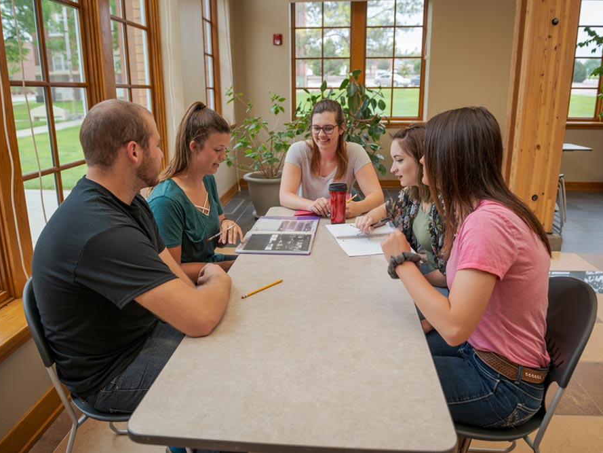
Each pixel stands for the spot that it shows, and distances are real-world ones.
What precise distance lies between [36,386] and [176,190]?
2.99 feet

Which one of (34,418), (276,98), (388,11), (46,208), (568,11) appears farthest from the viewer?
(388,11)

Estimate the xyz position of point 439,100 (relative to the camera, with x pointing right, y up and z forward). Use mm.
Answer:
(1739, 1586, 6267)

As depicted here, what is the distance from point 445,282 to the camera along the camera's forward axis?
1880 millimetres

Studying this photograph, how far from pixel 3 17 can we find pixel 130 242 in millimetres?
1385

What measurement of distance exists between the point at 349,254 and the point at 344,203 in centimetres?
47

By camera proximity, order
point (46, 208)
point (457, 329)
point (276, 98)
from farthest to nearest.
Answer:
point (276, 98) → point (46, 208) → point (457, 329)

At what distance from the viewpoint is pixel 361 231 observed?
6.75ft

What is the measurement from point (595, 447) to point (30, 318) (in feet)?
6.46

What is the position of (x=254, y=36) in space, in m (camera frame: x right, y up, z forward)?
(-0.59, 2.37, 6.19)

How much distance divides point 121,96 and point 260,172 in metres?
2.11

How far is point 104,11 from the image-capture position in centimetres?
271

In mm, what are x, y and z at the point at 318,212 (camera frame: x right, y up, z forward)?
(79, 63, 2315)

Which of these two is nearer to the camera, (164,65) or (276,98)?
(164,65)

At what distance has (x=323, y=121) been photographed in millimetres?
2634

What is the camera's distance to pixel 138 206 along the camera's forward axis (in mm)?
1492

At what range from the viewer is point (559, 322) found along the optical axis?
139 centimetres

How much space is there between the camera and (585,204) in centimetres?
566

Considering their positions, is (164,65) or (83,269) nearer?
(83,269)

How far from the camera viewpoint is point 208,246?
2.15m

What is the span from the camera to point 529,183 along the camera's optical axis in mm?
3828

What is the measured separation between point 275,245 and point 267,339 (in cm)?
73

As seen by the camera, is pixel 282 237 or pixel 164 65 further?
pixel 164 65
